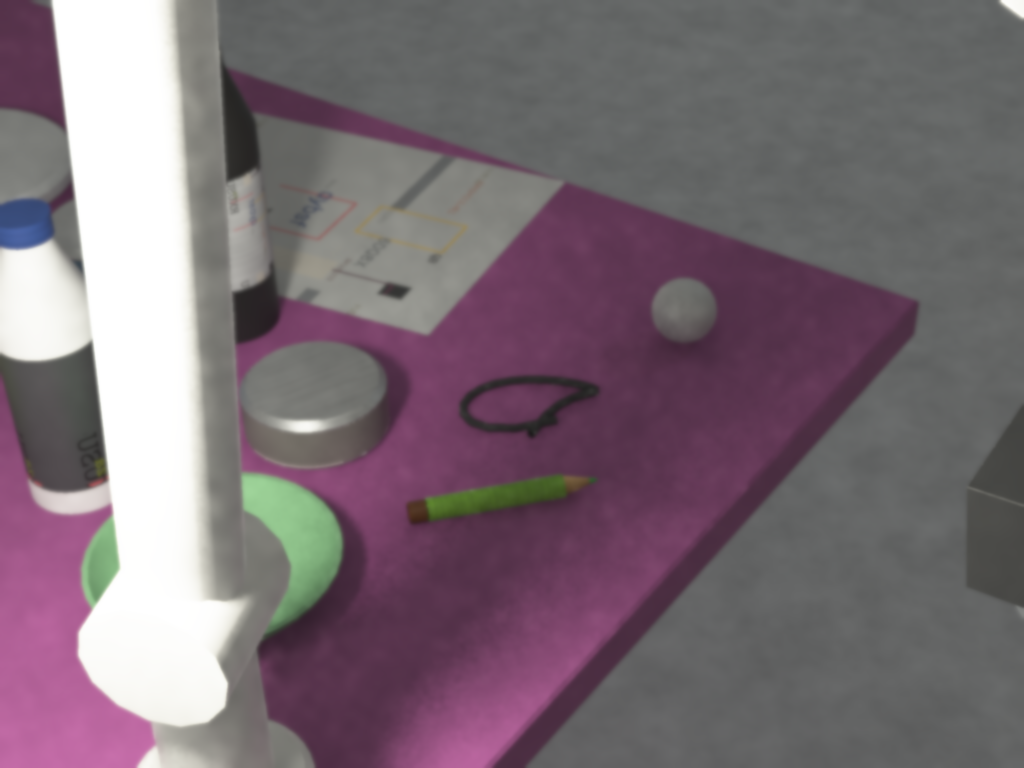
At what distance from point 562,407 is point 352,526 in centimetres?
15.4

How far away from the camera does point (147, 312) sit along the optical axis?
21.36 inches

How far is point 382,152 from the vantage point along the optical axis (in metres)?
1.240

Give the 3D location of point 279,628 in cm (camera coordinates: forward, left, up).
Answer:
(80.7, 11.3, -11.9)

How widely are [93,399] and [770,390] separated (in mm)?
394

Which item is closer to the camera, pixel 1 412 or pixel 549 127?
pixel 1 412

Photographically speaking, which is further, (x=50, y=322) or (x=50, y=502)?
(x=50, y=502)

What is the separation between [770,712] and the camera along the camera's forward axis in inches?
70.91

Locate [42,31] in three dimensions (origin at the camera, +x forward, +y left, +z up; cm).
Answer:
(142.4, 40.3, 30.2)

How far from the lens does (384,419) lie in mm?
958

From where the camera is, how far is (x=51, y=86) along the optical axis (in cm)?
134.0

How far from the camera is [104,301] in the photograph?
0.547m

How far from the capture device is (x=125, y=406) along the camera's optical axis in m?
0.570

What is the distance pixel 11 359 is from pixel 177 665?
0.291 meters

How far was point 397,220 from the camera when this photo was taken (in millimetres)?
1161

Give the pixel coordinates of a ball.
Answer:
(684,310)

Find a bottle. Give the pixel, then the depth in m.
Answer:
(50, 363), 0.859 m

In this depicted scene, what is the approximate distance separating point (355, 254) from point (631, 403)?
246 millimetres

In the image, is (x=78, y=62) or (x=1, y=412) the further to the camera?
(x=1, y=412)
